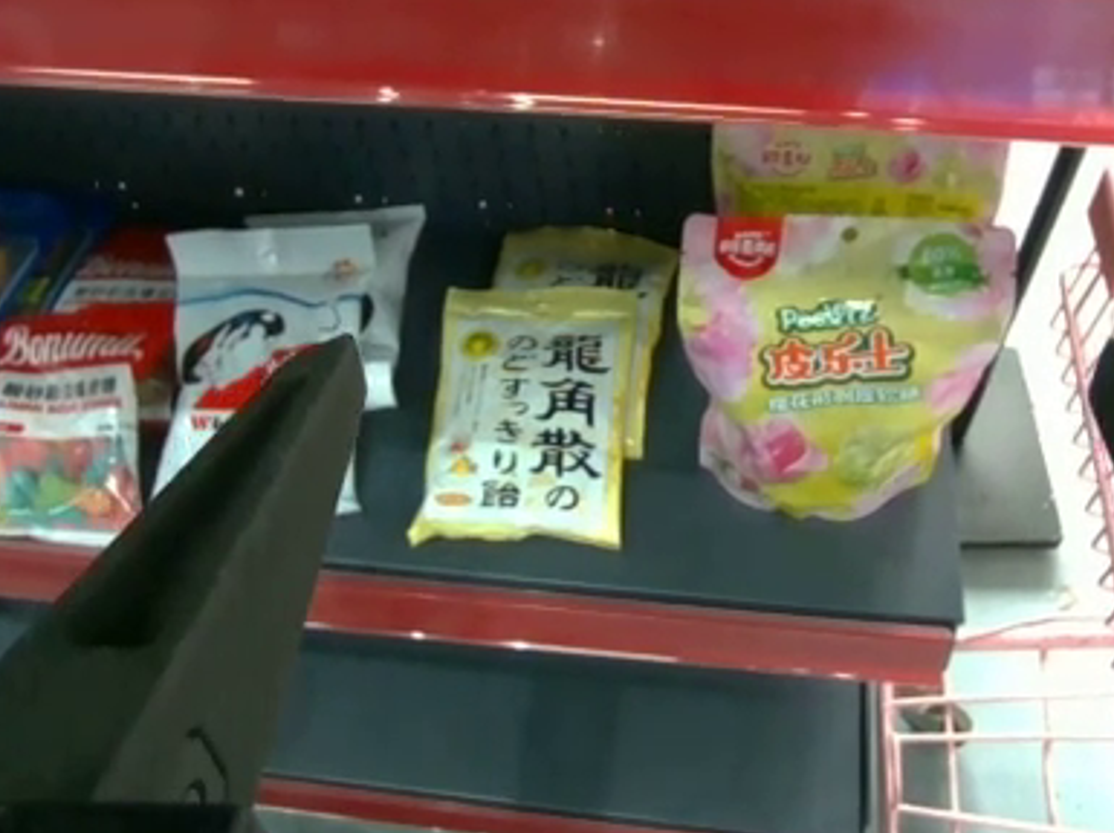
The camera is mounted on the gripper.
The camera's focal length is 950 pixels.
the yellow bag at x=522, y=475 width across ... 12.4 cm
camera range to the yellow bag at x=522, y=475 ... 60.4 cm
